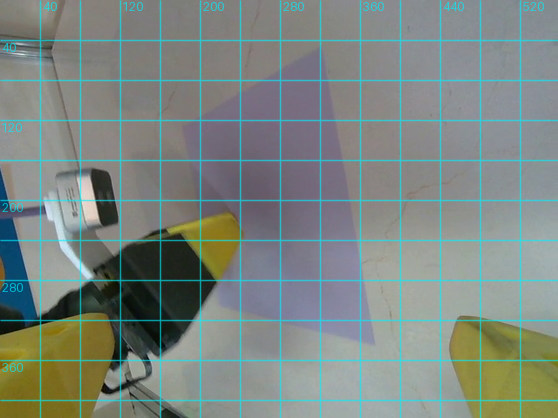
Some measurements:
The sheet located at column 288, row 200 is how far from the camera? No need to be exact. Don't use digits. twenty-six centimetres
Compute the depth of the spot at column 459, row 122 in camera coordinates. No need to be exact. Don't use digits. sixteen centimetres
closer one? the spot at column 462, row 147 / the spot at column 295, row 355 the spot at column 462, row 147
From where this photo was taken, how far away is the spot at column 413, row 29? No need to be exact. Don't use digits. seventeen centimetres
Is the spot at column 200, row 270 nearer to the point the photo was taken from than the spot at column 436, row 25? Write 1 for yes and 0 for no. 0
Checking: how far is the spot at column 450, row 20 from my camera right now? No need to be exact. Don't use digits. sixteen centimetres
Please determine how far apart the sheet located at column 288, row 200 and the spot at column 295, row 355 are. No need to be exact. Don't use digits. thirteen centimetres
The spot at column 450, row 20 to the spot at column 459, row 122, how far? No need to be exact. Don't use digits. five centimetres
